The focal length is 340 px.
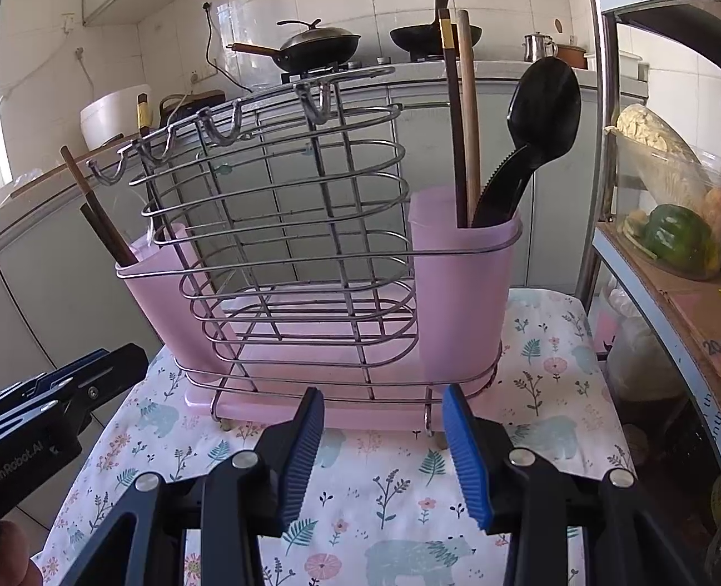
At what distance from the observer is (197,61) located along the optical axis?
126.6 cm

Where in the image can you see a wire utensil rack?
[289,243]

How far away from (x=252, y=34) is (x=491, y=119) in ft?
3.86

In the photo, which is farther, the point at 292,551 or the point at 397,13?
the point at 397,13

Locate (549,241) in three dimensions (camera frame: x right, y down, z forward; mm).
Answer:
(597, -170, 964)

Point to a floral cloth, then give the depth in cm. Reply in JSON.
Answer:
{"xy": [388, 532], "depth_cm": 18.4}

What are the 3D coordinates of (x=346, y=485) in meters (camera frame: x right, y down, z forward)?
(-0.012, 0.138, 0.218)

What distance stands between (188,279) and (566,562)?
25.6 centimetres

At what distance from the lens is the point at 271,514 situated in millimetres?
62

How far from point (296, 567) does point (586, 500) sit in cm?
19.3

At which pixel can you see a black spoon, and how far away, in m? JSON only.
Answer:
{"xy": [532, 132], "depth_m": 0.126}

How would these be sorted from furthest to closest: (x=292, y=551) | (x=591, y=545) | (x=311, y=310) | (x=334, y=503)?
(x=311, y=310), (x=334, y=503), (x=292, y=551), (x=591, y=545)

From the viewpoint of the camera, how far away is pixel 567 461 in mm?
191

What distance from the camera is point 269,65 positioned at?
1.27m

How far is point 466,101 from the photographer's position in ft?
0.55

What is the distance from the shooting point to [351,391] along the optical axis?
24.6 centimetres

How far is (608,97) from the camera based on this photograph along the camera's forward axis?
1.125 feet

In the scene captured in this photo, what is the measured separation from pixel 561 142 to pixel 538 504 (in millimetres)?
146

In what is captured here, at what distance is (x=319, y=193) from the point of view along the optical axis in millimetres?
1013

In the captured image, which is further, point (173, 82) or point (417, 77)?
point (173, 82)
